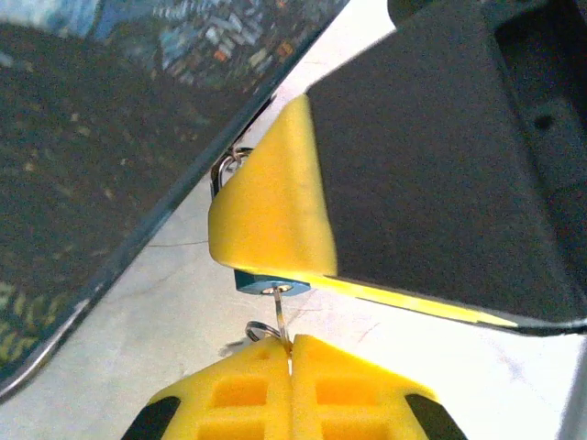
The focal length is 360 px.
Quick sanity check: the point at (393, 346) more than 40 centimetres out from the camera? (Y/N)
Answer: N
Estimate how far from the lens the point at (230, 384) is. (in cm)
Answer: 7.2
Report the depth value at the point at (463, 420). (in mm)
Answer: 189
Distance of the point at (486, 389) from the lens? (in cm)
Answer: 20.8
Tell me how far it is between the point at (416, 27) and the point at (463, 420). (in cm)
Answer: 20.2
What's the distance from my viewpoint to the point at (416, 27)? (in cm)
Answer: 5.9
